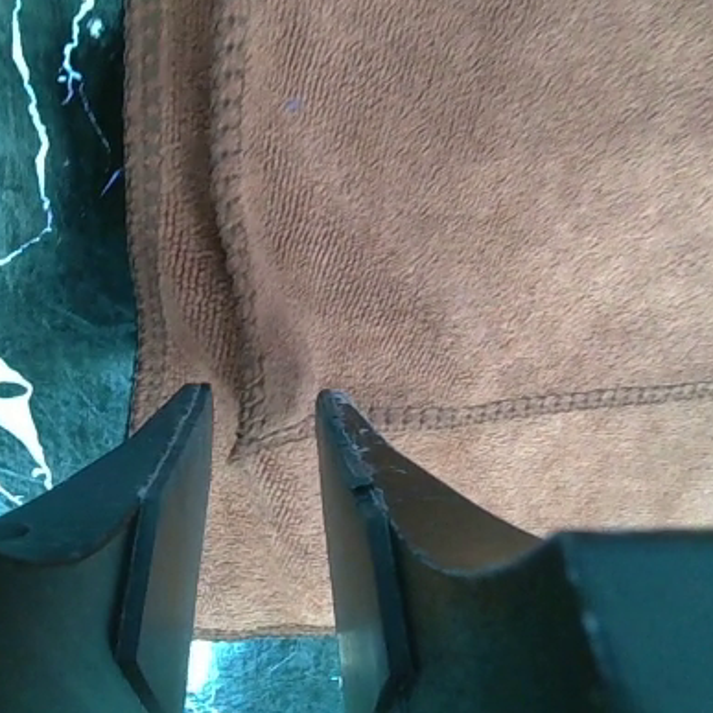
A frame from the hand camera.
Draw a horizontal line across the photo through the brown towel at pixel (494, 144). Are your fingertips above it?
No
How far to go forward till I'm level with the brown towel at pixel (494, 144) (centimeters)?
4.8 centimeters
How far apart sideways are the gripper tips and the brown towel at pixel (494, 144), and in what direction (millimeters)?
Right: 50 millimeters
